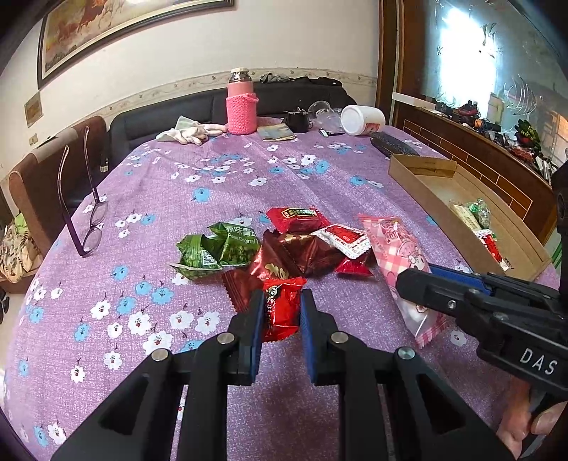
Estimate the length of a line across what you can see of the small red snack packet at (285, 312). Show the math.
Physical span ≈ 3.3 cm
Endpoints: (285, 279), (285, 338)
Span in pixels = 338 − 279 = 59 px
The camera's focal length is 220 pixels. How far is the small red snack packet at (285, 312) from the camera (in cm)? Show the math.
Depth = focal length × physical span ÷ span in pixels = 220 × 3.3 ÷ 59 = 12.3 cm
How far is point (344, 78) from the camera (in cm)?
140.8
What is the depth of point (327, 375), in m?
0.064
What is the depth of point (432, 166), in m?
0.354
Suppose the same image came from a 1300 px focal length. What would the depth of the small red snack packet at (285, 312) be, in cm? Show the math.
Depth = focal length × physical span ÷ span in pixels = 1300 × 3.3 ÷ 59 = 72.7 cm
